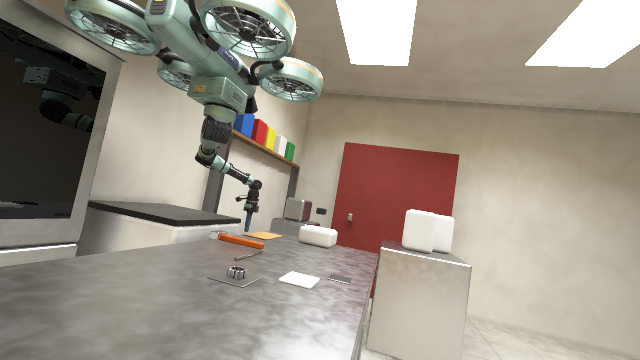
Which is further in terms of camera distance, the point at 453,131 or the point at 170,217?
the point at 453,131

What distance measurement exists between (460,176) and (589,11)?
2.179 meters

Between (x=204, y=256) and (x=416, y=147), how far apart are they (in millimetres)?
3635

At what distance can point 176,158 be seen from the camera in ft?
6.468

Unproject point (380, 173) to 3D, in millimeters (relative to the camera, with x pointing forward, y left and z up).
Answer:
(3931, -875, 94)

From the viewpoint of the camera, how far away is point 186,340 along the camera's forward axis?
0.506 metres

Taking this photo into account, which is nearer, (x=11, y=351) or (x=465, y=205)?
(x=11, y=351)

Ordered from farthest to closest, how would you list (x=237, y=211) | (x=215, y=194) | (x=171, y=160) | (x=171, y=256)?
(x=237, y=211) → (x=215, y=194) → (x=171, y=160) → (x=171, y=256)

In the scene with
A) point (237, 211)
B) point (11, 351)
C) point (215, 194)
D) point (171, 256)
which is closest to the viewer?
point (11, 351)

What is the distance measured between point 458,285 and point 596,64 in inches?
103.60

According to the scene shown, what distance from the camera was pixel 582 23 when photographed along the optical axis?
7.369 feet

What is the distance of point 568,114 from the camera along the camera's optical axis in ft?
12.043

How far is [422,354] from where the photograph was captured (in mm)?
2227

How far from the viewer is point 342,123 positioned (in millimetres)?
4413

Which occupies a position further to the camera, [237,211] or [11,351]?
[237,211]

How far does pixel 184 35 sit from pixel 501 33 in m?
2.868

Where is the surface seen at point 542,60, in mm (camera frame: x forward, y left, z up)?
(2789, -2283, 1226)

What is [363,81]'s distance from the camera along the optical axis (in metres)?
3.916

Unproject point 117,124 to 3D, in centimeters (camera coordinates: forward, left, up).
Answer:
(152.5, 113.6, 31.1)

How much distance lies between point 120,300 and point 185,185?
5.278 feet

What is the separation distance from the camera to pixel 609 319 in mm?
3298

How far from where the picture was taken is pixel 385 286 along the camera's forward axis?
2360 millimetres

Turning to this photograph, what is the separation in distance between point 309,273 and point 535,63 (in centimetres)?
330.2
